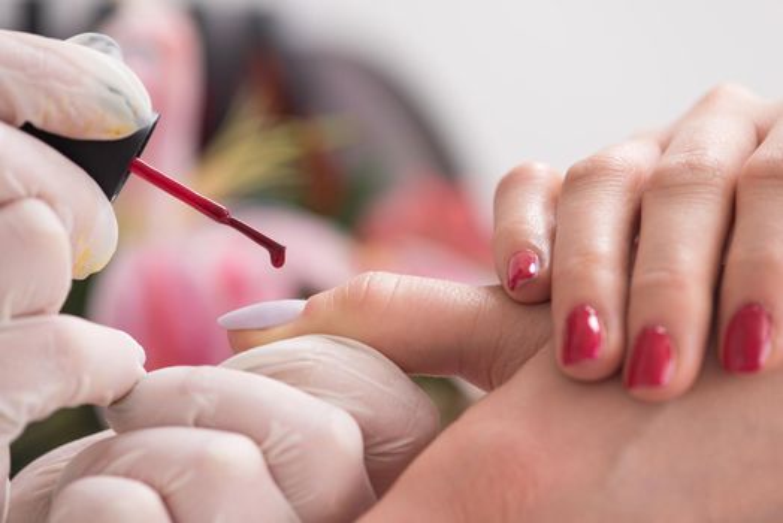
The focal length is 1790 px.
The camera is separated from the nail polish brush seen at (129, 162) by 35.3 centimeters.
